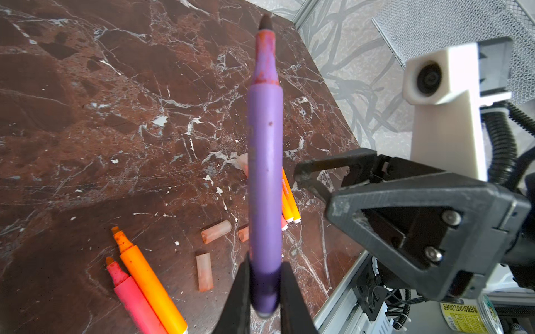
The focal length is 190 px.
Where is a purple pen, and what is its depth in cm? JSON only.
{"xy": [264, 95], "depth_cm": 7.2}
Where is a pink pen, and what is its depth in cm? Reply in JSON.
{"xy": [131, 296], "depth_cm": 17.2}
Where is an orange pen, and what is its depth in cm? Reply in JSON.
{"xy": [155, 292], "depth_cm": 18.2}
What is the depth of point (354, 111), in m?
0.681
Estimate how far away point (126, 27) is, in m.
0.293
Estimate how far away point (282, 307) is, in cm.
6.7
